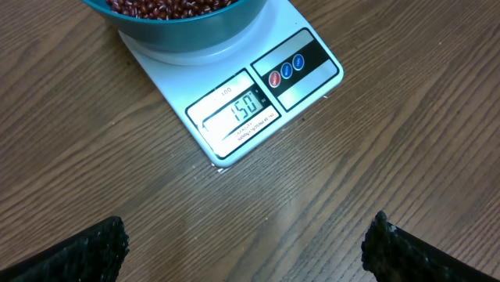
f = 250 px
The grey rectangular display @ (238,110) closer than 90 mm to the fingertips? Nope
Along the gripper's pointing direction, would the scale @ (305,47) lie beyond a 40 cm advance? Nope
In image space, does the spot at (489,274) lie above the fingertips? Nope
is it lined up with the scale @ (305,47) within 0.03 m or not Nope
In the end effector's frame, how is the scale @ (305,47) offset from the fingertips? 52 mm to the right, then 47 mm up, then 184 mm forward
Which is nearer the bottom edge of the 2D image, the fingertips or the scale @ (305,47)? The fingertips
